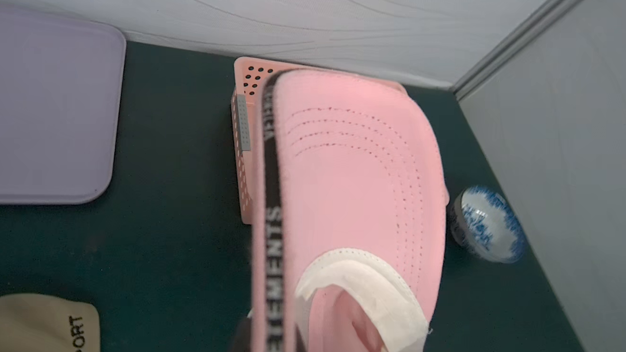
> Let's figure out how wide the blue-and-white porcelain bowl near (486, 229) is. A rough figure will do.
0.13 m.
